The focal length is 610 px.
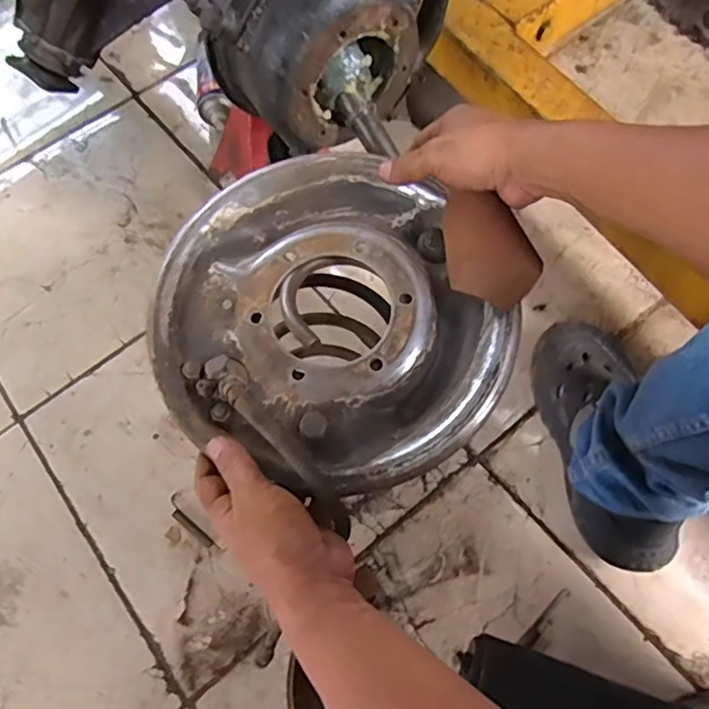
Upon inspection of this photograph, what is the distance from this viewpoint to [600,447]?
57.0 cm

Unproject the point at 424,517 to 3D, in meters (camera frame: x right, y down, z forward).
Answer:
(0.080, 0.184, 0.683)

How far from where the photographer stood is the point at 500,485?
0.702 metres

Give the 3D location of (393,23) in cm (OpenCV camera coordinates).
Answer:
(3.4, -28.9, 53.3)

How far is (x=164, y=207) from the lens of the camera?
2.938 ft

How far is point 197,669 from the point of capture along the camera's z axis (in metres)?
0.628

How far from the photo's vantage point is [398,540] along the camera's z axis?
677 mm

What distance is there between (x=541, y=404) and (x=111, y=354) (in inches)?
21.60

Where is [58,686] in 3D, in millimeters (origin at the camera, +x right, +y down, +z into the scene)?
(-312, 350, 627)

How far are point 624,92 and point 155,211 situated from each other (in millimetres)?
745

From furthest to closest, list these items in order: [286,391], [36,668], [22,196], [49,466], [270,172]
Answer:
1. [22,196]
2. [49,466]
3. [36,668]
4. [270,172]
5. [286,391]

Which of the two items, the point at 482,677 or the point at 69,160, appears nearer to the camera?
the point at 482,677

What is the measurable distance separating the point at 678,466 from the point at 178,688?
0.534 meters

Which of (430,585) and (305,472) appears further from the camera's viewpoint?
(430,585)

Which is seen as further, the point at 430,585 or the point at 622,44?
the point at 622,44

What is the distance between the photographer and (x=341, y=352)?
2.077 ft

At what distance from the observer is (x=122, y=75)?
1018mm

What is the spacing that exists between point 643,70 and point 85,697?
1.148 metres

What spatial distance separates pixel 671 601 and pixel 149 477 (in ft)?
1.954

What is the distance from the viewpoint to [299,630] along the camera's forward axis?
32.5 cm

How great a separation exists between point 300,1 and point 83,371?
1.723 feet

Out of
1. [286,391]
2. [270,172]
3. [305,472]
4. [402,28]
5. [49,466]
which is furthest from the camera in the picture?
[49,466]

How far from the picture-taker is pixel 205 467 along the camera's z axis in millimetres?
420
